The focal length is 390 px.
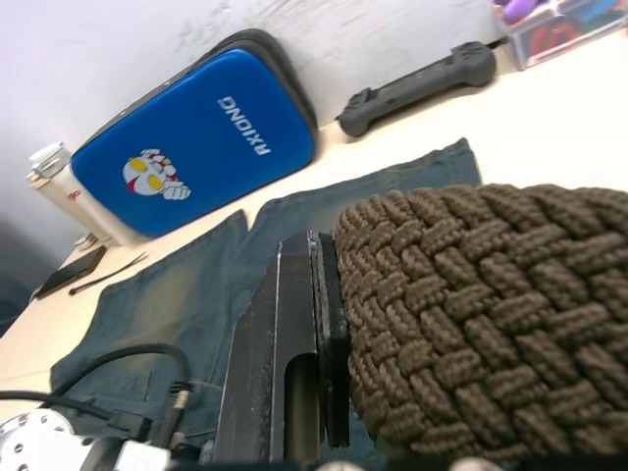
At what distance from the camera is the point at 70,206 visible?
76.6cm

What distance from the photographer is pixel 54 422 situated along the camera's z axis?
22.0 centimetres

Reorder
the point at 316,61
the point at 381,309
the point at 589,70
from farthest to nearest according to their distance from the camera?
the point at 316,61
the point at 589,70
the point at 381,309

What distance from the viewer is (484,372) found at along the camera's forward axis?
0.177 feet

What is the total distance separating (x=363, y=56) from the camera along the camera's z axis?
0.606 metres

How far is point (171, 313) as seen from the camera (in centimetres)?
49.8

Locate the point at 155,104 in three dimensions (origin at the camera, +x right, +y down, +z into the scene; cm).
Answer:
(-22.4, -18.4, 55.2)

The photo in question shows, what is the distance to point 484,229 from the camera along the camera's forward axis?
58mm

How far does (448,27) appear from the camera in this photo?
564mm

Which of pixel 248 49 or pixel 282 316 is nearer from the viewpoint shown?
pixel 282 316

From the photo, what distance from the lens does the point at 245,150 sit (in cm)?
58.9

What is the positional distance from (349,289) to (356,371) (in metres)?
0.013

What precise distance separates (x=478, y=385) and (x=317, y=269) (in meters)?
0.032

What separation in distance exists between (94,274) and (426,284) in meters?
0.822

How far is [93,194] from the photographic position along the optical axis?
2.168 ft

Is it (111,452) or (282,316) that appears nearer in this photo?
(282,316)

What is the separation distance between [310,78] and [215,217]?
281 mm

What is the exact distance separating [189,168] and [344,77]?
291mm

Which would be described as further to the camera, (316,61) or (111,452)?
(316,61)

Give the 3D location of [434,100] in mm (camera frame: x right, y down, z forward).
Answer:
(177, -191, 556)

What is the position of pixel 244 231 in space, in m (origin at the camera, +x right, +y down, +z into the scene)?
(-0.096, -0.002, 0.554)

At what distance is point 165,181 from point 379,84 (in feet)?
1.260

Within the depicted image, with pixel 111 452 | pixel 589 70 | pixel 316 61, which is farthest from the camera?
pixel 316 61
